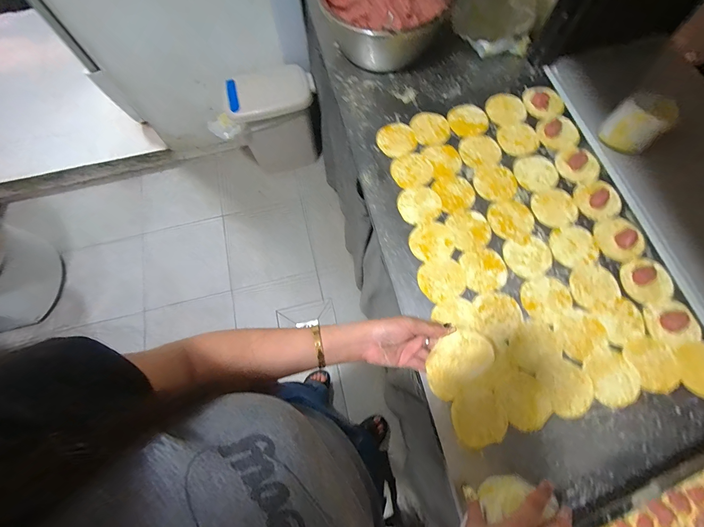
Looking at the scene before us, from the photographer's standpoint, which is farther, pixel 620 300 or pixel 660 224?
pixel 660 224

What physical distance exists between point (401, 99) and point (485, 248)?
0.39 meters

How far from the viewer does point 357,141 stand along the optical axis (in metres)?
0.66

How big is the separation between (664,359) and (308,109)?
4.279 feet

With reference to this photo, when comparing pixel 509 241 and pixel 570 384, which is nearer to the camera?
pixel 570 384

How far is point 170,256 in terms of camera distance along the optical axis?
1465 millimetres

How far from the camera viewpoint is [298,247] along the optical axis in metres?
1.47

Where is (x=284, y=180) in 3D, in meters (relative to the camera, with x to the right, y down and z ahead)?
(-0.334, -0.413, 1.546)

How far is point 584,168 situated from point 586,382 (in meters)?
0.41

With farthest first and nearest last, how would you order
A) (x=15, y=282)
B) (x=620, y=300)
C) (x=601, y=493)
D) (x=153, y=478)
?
(x=15, y=282)
(x=620, y=300)
(x=601, y=493)
(x=153, y=478)

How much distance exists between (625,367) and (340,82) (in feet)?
2.58

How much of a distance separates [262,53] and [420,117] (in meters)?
1.42

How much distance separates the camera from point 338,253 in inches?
55.86

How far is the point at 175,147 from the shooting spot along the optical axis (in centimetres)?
161.0

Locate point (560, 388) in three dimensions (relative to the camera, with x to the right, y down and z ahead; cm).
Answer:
(32.8, 19.7, 49.1)

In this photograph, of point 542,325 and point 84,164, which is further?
point 84,164

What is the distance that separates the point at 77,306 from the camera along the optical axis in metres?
1.32

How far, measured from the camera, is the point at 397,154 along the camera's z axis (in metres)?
0.65

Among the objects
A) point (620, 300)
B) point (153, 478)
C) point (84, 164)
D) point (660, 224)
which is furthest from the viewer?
point (84, 164)

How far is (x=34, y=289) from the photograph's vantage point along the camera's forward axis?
1.37 meters

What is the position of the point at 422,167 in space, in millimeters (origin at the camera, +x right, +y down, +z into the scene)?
(145, -198, 642)

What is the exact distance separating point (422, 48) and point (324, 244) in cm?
90.9

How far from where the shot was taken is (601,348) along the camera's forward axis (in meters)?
0.52
